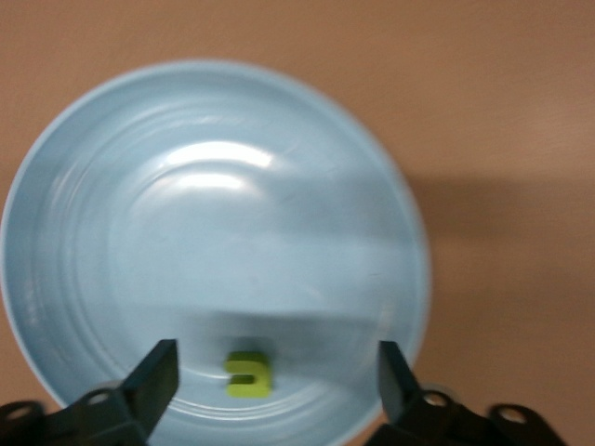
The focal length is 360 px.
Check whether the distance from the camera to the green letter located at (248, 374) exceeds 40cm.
no
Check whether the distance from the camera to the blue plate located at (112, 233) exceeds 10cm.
yes
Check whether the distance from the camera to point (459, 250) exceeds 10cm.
yes
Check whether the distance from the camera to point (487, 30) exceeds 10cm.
yes
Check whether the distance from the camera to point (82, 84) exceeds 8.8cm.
yes
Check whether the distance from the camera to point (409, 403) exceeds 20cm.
no
